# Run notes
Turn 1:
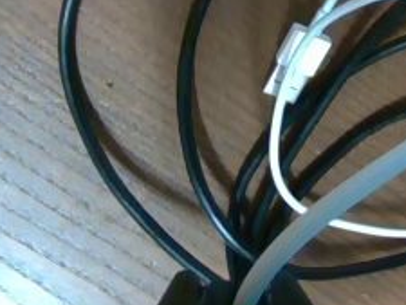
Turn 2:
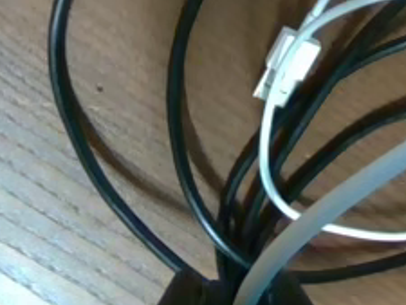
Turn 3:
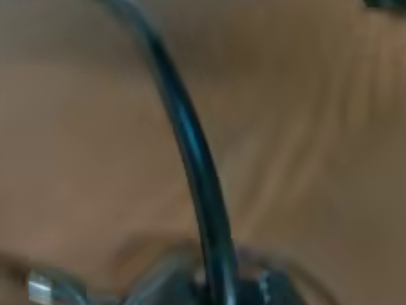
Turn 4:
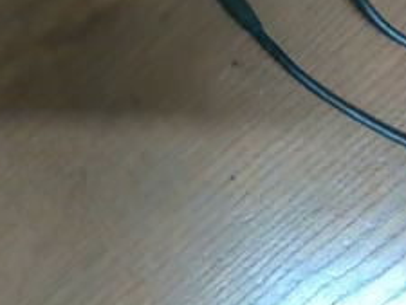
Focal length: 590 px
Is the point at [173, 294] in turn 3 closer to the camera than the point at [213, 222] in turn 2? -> Yes
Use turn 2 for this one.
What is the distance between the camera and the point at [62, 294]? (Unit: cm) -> 20 centimeters
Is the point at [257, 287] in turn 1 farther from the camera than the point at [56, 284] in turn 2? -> No
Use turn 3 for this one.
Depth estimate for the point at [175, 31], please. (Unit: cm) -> 50 centimeters
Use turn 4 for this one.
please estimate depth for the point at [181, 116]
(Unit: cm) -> 25 centimeters
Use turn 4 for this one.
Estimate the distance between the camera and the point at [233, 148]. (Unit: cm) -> 25 centimeters
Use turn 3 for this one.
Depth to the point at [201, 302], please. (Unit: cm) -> 9 centimeters
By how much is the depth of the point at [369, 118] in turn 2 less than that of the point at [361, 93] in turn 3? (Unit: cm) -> 32 centimeters
